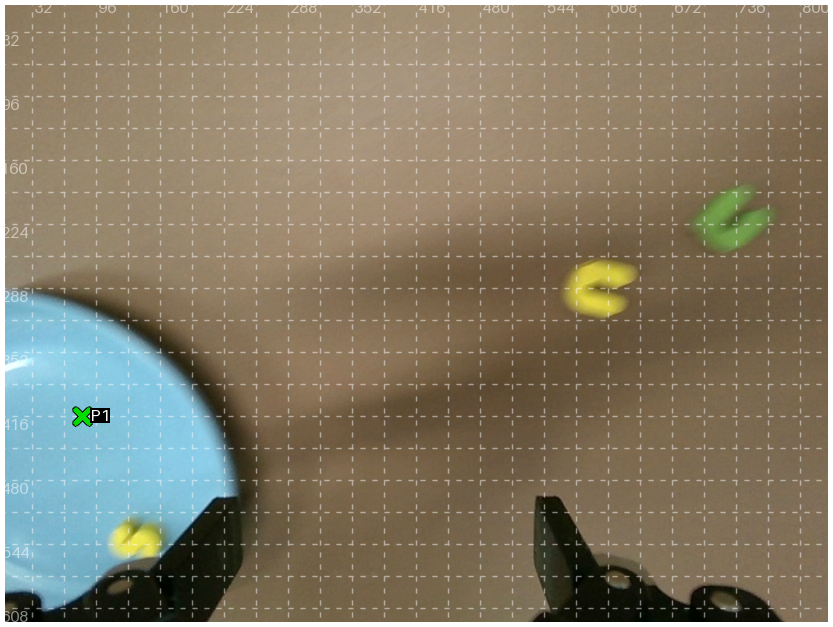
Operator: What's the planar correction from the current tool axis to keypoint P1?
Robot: left by 162 mm / up by 5 mm
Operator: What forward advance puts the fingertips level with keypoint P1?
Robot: 88 mm
